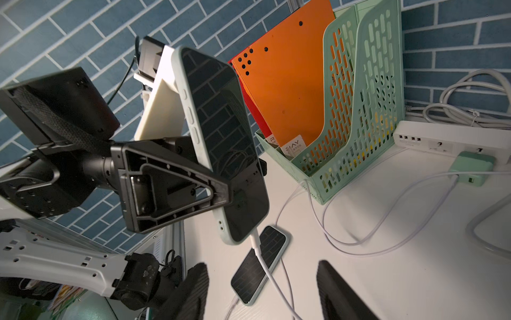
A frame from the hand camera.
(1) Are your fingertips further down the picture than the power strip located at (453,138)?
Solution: Yes.
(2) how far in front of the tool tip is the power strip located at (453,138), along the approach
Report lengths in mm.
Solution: It's 244 millimetres.
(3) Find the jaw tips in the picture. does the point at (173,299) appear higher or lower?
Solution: In the picture, the point at (173,299) appears lower than the jaw tips.
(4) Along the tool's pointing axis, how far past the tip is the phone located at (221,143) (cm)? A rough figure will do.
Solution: 6 centimetres or so.
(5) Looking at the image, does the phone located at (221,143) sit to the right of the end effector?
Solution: no
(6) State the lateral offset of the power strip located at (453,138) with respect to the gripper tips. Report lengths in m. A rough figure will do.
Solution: About 0.34 metres to the right, I think.
